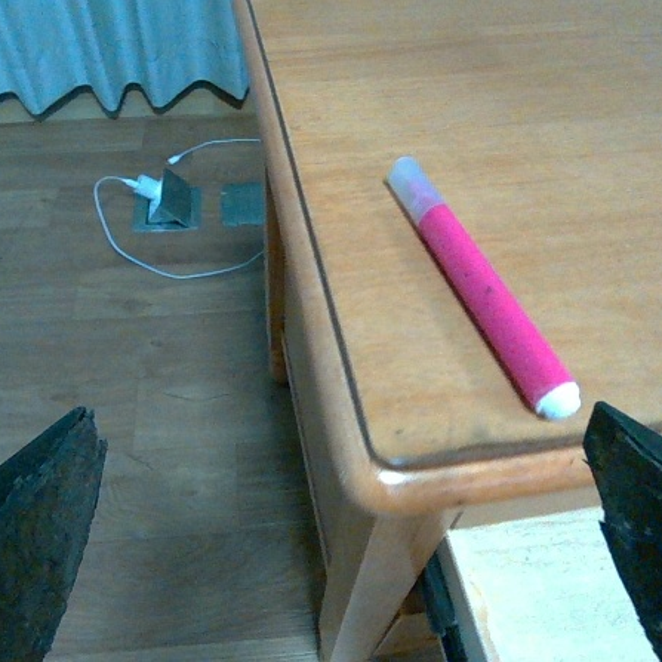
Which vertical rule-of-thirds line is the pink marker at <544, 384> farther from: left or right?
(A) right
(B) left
(B)
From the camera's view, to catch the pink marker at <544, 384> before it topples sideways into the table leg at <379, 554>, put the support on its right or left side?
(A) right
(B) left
(B)
